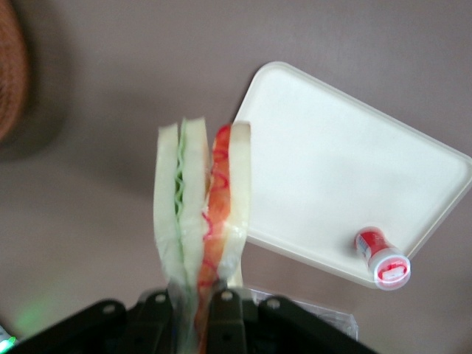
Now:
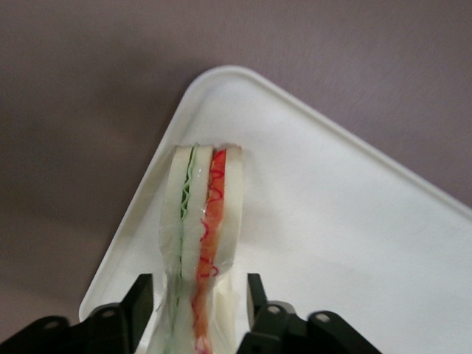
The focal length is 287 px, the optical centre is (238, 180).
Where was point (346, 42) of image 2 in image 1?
[328, 48]
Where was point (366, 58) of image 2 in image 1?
[339, 55]
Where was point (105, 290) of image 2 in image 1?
hidden
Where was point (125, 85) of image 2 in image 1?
[220, 80]
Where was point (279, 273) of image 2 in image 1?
[304, 174]
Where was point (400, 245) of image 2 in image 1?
[367, 151]
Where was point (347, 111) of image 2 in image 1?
[332, 82]
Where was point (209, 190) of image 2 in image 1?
moved
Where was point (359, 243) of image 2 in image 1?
[345, 152]
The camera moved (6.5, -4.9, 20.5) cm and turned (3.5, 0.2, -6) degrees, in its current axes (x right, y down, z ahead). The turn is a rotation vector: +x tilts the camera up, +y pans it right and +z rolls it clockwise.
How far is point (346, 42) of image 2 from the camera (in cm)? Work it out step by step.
In image 1: (328, 48)
Lens distortion: small
With the camera's turn undone = (328, 48) rotated by (-3.5, -0.2, 6) degrees = (337, 78)
Parallax in y = 78 − 42 = 36 px
Pixels from centre = 78 − 180 = -102 px
Depth = (focal length × move down − pixels from centre × move ahead) ÷ parallax = (287 × (-4.9) − (-102) × 20.5) ÷ 36 = (-1406.3 − (-2091)) ÷ 36 = 684.7 ÷ 36 = 19.0 cm
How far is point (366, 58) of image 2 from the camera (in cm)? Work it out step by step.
In image 1: (339, 55)
Lens distortion: small
With the camera's turn undone = (339, 55) rotated by (-3.5, -0.2, 6) degrees = (347, 86)
Parallax in y = 86 − 58 = 28 px
Pixels from centre = 86 − 180 = -94 px
Depth = (focal length × move down − pixels from centre × move ahead) ÷ parallax = (287 × (-4.9) − (-94) × 20.5) ÷ 28 = (-1406.3 − (-1927)) ÷ 28 = 520.7 ÷ 28 = 18.6 cm
